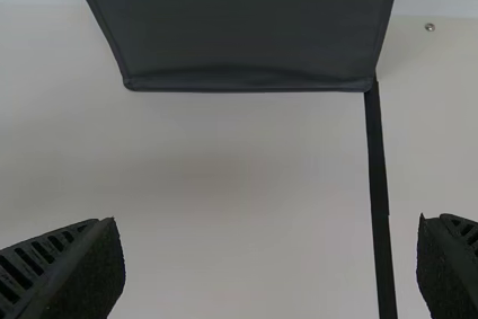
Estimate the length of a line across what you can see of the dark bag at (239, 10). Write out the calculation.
Actual size ~ 28.8 cm
Edges: (93, 10), (389, 10)
Size in pixels = 389 - 93 = 296 px
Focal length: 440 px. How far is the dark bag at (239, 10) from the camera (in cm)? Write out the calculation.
Depth = focal length * actual size / size in pixels = 440 * 28.8 / 296 = 42.8 cm
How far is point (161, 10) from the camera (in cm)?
41.8
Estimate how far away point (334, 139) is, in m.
0.51
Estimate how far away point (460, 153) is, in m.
0.51
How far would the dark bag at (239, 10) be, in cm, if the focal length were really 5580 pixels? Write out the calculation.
Depth = focal length * actual size / size in pixels = 5580 * 28.8 / 296 = 542.9 cm
